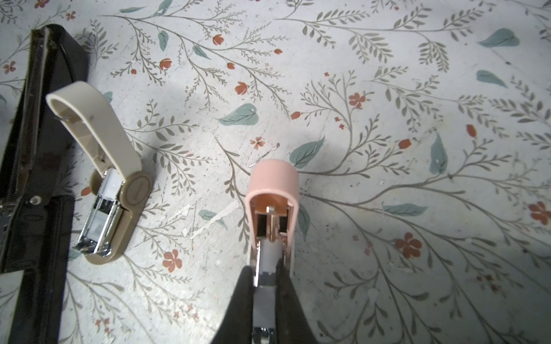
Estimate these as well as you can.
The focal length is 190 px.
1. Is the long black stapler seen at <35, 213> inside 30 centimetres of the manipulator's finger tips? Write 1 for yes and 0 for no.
1
